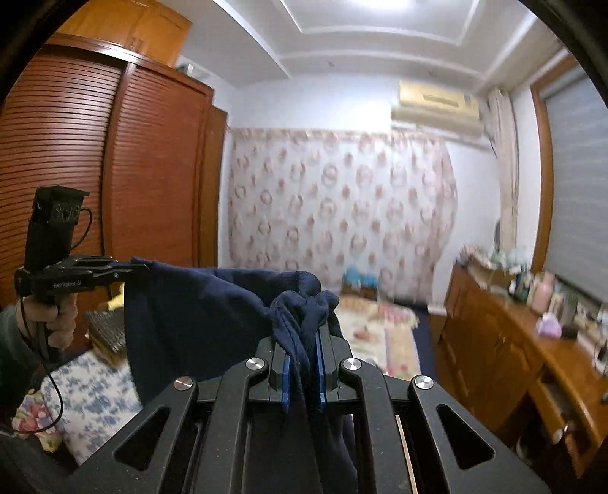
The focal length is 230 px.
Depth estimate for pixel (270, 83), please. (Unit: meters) Around 2.09 meters.
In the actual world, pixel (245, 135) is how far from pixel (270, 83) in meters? Around 0.68 meters.
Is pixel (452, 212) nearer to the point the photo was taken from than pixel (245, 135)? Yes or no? Yes.
